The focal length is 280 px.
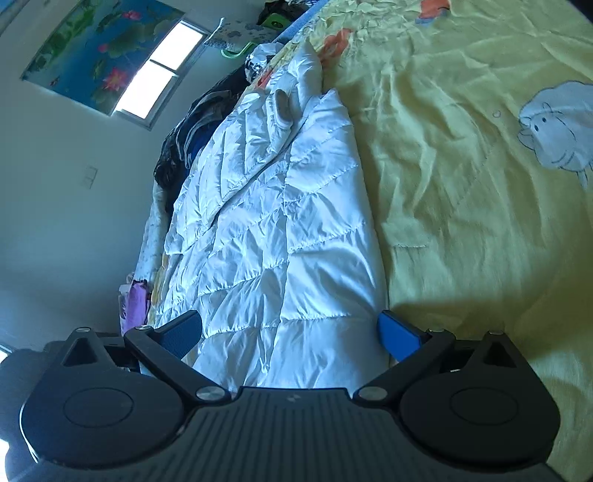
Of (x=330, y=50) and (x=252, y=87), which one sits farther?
(x=252, y=87)

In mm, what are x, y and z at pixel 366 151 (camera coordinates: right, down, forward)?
(61, -81, 213)

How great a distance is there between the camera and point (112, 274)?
2.01 meters

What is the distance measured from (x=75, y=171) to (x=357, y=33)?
2352 millimetres

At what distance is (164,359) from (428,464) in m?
0.07

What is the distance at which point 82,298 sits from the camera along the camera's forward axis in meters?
1.89

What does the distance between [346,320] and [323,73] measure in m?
0.35

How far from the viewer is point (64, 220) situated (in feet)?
5.59

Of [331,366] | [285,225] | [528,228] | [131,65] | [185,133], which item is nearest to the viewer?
[528,228]

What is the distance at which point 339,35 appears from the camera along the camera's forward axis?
0.35m

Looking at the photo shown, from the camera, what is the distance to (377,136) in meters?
0.21

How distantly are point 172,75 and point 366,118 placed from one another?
8.026 feet

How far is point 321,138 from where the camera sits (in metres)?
0.24

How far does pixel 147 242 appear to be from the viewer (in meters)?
1.19

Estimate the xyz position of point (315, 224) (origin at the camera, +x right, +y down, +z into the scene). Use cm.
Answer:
(1.6, -1.8, 20.5)

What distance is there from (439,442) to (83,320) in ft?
9.04

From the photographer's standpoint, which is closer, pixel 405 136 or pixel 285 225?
pixel 405 136

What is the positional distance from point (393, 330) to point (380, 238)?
0.07 meters

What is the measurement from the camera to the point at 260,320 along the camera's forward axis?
217mm

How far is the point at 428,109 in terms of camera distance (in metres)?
0.17

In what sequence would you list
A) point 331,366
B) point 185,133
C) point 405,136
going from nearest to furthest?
1. point 331,366
2. point 405,136
3. point 185,133

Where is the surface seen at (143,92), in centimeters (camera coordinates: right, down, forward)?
(-127.6, -133.4, 183.3)

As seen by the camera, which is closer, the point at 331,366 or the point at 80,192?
the point at 331,366
